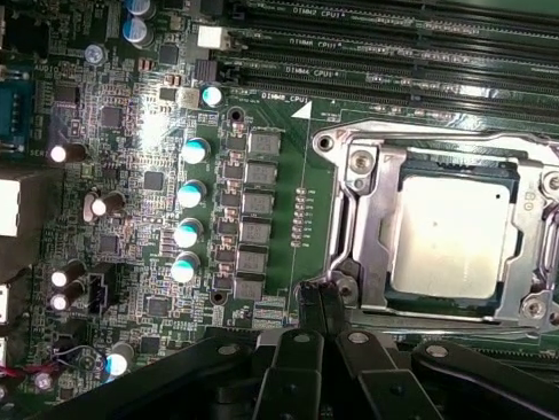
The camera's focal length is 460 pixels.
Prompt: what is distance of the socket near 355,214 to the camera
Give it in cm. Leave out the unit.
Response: 16.1

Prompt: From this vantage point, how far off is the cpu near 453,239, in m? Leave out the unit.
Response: 0.160

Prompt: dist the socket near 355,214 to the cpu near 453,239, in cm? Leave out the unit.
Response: 3.6

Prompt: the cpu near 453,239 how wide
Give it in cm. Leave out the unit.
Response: 4.0

